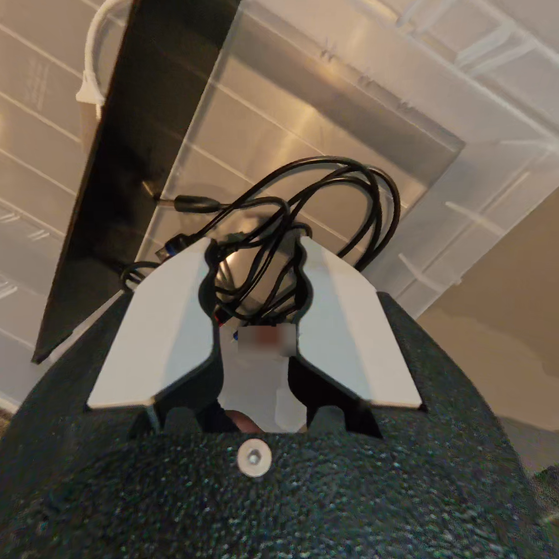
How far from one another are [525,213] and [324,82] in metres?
0.107

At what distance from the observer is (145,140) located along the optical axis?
0.114m

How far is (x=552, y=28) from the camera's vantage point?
68 millimetres

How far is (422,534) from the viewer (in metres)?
0.045

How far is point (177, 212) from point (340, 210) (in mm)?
103

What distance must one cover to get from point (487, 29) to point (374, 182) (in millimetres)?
77

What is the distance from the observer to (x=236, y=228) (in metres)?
0.180

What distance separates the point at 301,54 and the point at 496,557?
7.01 inches

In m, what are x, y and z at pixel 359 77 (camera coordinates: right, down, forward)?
(0.039, -0.101, 0.140)

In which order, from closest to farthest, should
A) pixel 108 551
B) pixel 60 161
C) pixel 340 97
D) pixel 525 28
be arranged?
pixel 108 551
pixel 525 28
pixel 340 97
pixel 60 161

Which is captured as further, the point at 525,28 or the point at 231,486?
the point at 525,28

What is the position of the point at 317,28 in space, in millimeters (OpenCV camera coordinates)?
(16, -112, 122)

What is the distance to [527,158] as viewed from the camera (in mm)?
114

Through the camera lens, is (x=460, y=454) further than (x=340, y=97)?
No

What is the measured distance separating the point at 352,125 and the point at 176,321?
5.31 inches

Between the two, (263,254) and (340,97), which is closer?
(340,97)

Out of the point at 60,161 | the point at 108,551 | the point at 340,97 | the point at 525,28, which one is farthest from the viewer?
the point at 60,161

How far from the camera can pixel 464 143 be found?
15.0cm

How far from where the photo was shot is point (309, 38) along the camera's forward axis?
0.134m

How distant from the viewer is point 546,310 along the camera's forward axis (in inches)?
7.48

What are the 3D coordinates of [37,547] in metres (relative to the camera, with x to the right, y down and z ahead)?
(-0.034, 0.037, 0.039)

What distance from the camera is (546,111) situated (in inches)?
3.74

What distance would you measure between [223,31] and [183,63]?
0.034 metres
